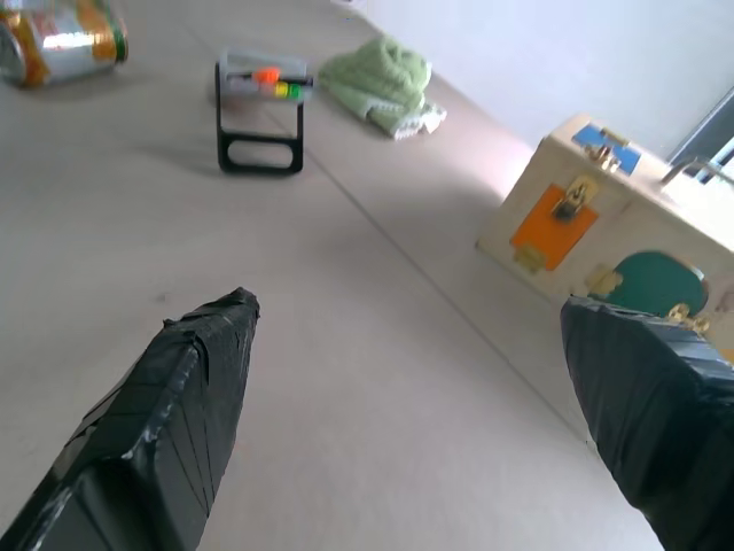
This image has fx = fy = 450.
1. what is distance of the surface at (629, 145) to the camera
The surface at (629, 145) sits about 403 millimeters away.
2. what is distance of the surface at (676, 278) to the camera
The surface at (676, 278) sits about 345 millimeters away.
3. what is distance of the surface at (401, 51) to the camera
The surface at (401, 51) sits about 559 millimeters away.
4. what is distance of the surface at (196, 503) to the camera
The surface at (196, 503) sits about 70 millimeters away.
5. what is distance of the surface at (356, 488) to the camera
The surface at (356, 488) sits about 247 millimeters away.
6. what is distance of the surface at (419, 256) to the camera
The surface at (419, 256) sits about 404 millimeters away.
